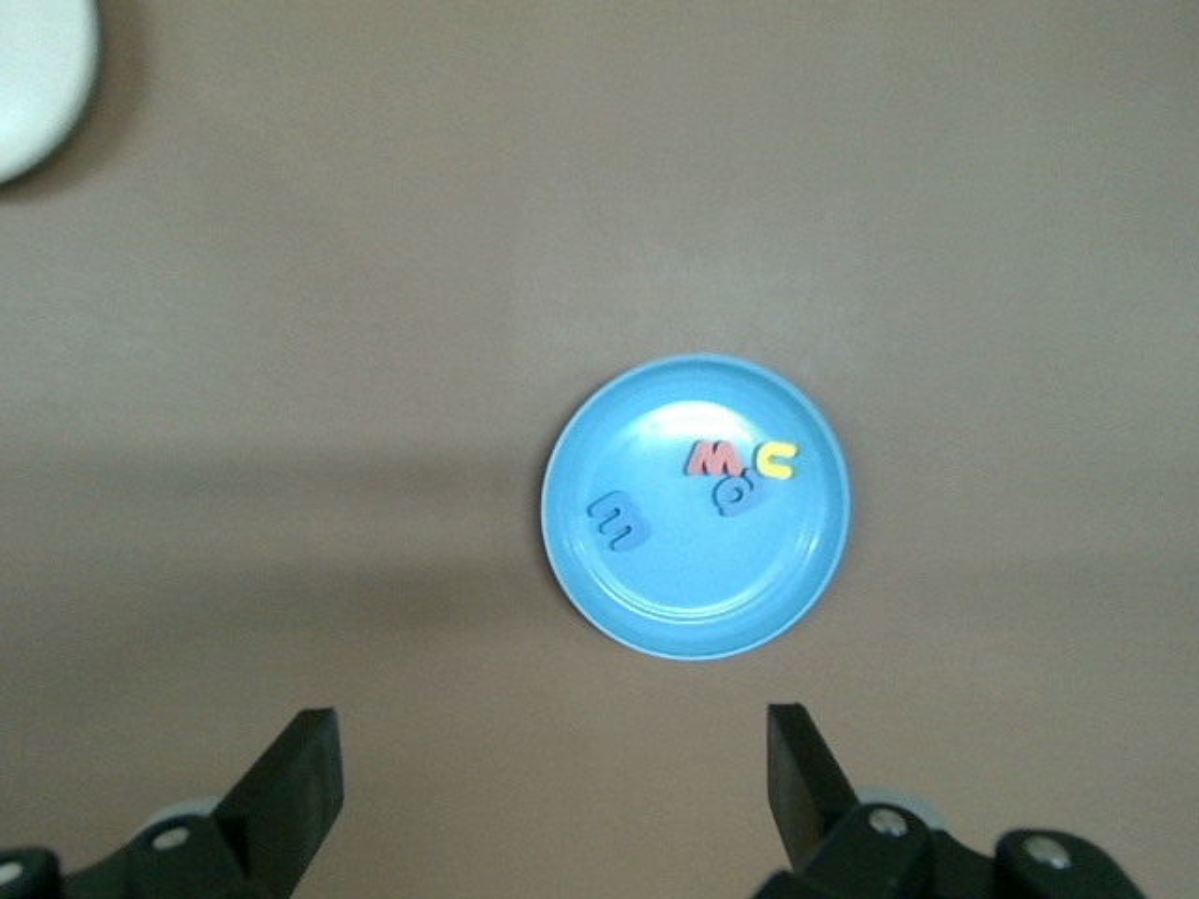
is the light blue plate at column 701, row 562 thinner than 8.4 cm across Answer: No.
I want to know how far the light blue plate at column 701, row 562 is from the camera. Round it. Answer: 48 cm.
